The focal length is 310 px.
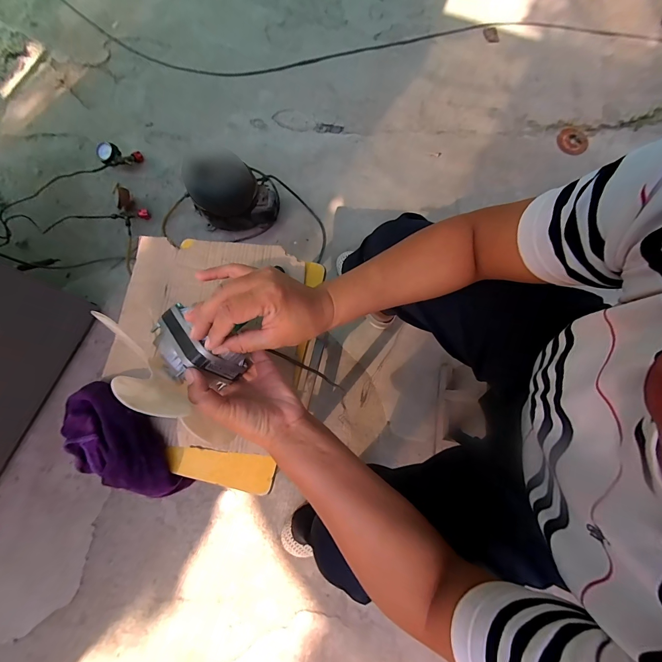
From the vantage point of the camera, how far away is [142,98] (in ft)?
3.559

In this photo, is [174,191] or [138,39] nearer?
[174,191]

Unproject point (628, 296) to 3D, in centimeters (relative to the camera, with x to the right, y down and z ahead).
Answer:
(21.4, -2.5, 22.6)

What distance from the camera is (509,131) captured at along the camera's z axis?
1047 millimetres

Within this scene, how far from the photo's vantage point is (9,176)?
102.9cm

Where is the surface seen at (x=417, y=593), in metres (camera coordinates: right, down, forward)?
(0.074, 0.225, 0.269)

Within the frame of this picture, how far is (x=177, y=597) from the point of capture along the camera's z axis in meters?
0.743

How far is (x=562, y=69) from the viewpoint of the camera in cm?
105.3

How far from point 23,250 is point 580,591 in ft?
4.633

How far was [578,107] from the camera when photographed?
102.9cm

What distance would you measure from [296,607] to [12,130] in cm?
168.1

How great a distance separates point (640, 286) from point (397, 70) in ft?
3.934

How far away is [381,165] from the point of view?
3.400ft

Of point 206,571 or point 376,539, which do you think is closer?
point 376,539

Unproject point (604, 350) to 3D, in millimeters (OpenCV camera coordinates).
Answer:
(205, 15, 235)

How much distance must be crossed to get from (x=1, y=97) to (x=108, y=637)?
1.670m

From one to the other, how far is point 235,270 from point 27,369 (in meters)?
0.745

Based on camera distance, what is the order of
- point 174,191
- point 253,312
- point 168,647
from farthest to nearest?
point 174,191
point 168,647
point 253,312

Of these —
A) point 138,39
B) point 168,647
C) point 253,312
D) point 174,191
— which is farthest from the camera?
point 138,39

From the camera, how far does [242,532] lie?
781 millimetres

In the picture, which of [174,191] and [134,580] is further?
[174,191]

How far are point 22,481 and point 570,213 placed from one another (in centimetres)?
122.0

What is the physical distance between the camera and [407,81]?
1.057 m
